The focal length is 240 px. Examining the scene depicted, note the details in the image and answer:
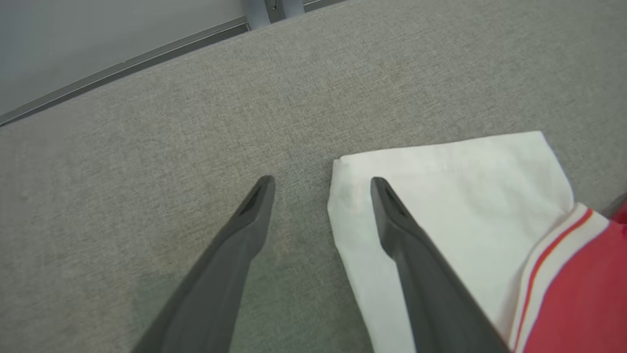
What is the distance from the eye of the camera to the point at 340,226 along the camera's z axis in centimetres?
12.5

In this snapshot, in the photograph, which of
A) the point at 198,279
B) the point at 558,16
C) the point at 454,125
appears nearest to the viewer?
the point at 198,279

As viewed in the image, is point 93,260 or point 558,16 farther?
point 558,16

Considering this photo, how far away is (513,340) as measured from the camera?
0.111 meters

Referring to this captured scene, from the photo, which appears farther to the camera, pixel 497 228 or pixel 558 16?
pixel 558 16

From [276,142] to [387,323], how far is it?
107 millimetres

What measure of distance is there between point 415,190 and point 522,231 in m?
0.061

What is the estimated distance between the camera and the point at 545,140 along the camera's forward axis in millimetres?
148

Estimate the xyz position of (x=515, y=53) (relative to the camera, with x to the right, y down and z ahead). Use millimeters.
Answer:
(143, -82, 163)

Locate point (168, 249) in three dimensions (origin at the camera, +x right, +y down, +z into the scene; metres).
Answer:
(-0.072, 0.040, 0.117)

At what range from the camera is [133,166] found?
12.5 cm

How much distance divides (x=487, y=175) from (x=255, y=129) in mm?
132

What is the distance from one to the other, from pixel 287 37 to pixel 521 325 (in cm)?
20.7

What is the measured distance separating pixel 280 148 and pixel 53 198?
0.398 feet

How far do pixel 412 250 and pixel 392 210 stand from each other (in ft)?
0.056

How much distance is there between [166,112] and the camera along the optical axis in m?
0.133

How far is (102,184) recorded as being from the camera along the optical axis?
0.121 m

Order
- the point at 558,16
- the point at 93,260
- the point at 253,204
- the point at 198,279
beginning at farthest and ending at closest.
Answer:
the point at 558,16 > the point at 93,260 > the point at 253,204 > the point at 198,279

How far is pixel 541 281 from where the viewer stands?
0.119 metres

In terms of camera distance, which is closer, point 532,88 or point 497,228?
point 497,228

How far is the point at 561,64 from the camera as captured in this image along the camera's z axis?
16.4cm

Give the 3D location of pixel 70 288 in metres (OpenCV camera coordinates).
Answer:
(-0.118, 0.058, 0.109)

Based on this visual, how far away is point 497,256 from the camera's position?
12.4 centimetres
